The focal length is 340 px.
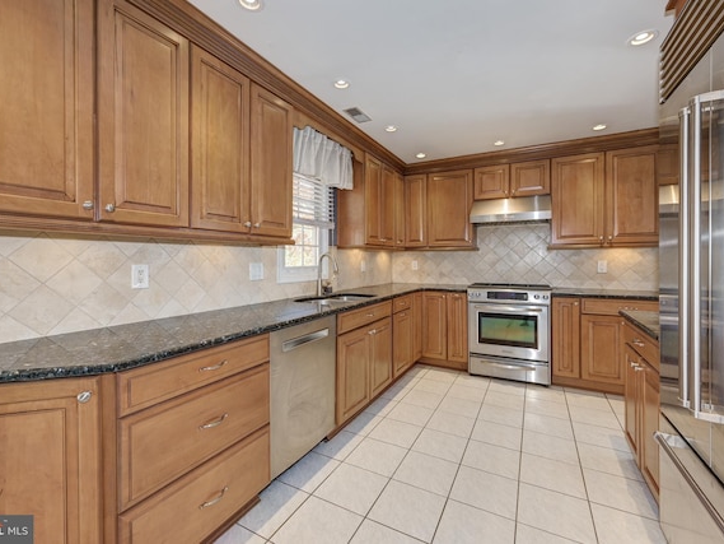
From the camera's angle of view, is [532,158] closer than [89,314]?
No

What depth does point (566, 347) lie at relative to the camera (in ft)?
11.2

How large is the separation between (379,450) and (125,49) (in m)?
2.56

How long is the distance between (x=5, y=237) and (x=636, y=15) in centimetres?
304

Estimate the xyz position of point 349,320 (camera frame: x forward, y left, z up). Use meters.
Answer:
(2.46, 0.10, -0.36)

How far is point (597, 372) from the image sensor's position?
331 centimetres

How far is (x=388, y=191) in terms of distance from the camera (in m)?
3.95

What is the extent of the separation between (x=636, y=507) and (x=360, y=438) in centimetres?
156

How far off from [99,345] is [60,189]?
603mm

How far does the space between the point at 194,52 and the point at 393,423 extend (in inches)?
107

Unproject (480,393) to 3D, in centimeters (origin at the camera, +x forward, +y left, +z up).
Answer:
(329, -113, -117)

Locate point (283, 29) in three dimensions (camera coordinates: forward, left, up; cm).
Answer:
(176, 42, 127)

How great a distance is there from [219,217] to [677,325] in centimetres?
205

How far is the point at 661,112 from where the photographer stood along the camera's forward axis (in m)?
1.44

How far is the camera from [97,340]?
1370mm

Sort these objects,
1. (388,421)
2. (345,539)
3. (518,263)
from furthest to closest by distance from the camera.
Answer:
(518,263)
(388,421)
(345,539)

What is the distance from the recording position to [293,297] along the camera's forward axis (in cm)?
280

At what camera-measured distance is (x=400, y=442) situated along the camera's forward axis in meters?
2.37

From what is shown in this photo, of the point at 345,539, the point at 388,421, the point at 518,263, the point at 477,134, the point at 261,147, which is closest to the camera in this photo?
the point at 345,539

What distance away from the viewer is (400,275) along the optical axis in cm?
471

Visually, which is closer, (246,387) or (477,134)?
(246,387)

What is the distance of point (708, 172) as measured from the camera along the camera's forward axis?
1028 millimetres
